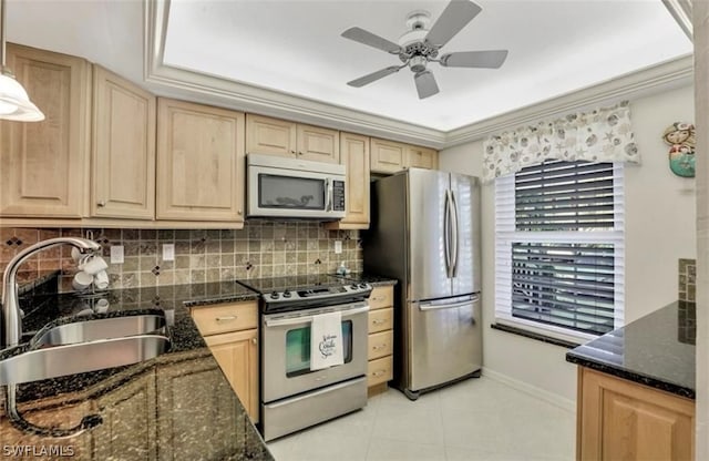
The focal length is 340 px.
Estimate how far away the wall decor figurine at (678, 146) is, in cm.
201.8
